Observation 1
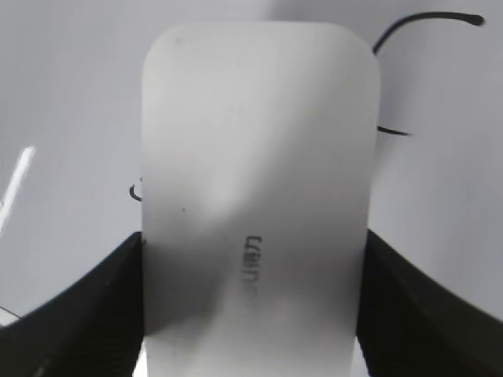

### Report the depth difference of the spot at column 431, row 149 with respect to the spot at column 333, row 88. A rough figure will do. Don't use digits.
one hundred twenty-eight millimetres

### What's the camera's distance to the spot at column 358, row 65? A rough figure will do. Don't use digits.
ninety-seven millimetres

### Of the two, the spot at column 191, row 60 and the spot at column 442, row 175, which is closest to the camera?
the spot at column 191, row 60

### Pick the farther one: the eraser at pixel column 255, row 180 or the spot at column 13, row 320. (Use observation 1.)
the spot at column 13, row 320

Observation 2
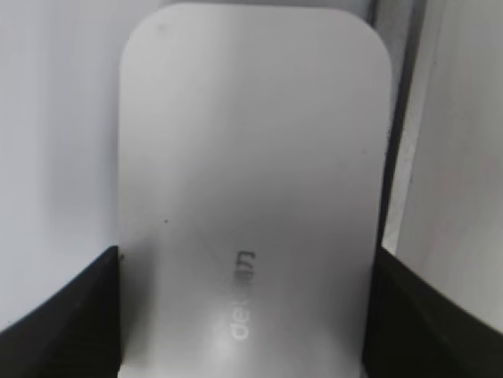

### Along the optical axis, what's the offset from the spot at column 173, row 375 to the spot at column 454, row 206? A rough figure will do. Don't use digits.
forty-two millimetres

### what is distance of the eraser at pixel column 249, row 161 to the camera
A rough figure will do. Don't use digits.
ninety-seven millimetres

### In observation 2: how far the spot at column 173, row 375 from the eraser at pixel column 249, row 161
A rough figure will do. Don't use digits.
fifty-five millimetres

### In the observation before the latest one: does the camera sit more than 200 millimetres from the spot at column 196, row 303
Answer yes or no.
no

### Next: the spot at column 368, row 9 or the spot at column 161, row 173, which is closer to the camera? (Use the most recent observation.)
the spot at column 161, row 173

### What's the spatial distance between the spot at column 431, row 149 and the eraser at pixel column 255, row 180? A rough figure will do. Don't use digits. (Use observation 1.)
one hundred sixty-three millimetres

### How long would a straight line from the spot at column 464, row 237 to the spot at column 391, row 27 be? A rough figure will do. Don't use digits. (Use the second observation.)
seventy-five millimetres

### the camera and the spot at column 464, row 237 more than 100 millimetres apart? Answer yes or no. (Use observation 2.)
yes

